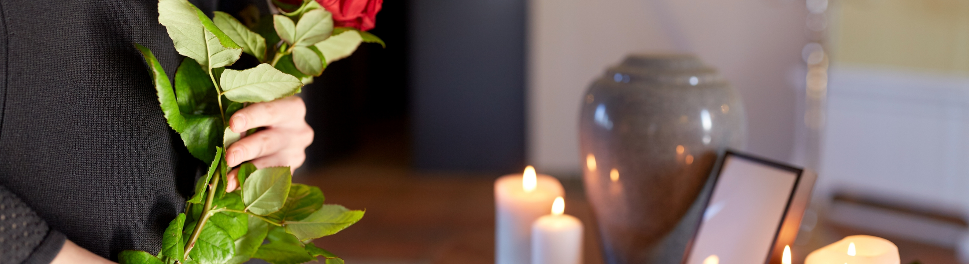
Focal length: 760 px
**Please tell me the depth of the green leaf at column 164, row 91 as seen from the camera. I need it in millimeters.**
636mm

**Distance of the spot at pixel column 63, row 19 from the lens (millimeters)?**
648mm

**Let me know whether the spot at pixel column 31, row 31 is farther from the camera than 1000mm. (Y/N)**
N

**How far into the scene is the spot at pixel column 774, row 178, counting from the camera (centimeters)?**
91.9cm

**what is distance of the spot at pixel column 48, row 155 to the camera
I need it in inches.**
25.7in

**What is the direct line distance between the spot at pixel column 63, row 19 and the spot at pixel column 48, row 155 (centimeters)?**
11.8cm

